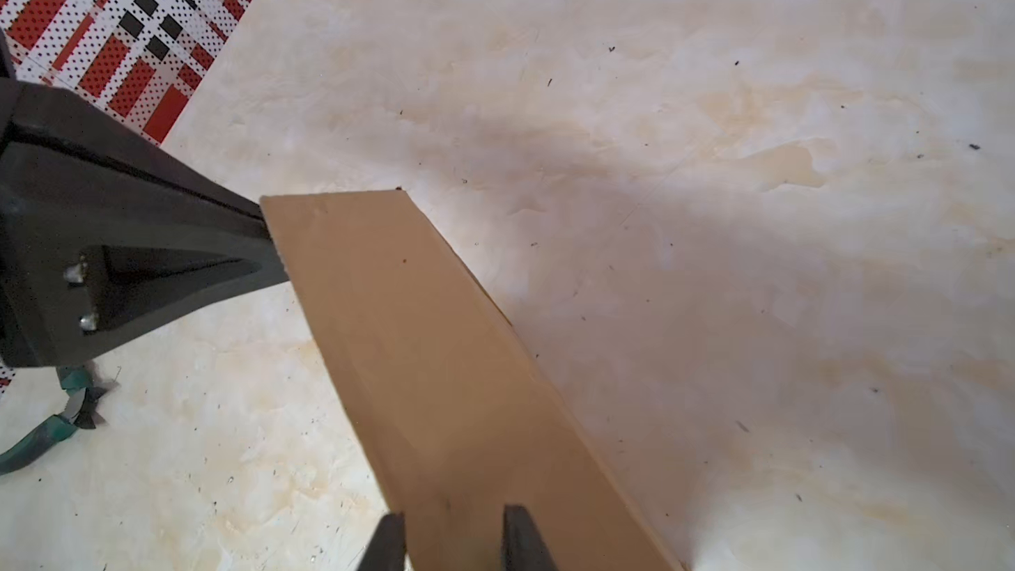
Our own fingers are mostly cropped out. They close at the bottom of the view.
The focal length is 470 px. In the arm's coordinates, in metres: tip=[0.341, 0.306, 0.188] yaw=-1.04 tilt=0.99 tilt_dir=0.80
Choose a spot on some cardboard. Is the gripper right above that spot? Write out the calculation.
Cardboard: pixel (469, 433)
Where the gripper would land: (453, 544)
Error right in the picture: about 0.001 m
Error up in the picture: about 0.023 m
Picture right, in the arm's axes = (cos(yaw), sin(yaw)) = (cos(-1.04), sin(-1.04)) = (0.506, -0.862)
Picture up, in the arm's axes = (-sin(yaw), cos(yaw)) = (0.862, 0.506)
Move = error right * picture right + error up * picture up = 0.001 * (0.506, -0.862) + 0.023 * (0.862, 0.506) = (0.020, 0.011) m
Goal = tip + move = (0.341, 0.306) + (0.020, 0.011) = (0.361, 0.317) m
Distance to move = sqrt(0.020^2 + 0.011^2) = 0.023 m
Lined up (within 0.02 m)? 0.023 >= 0.02, so no
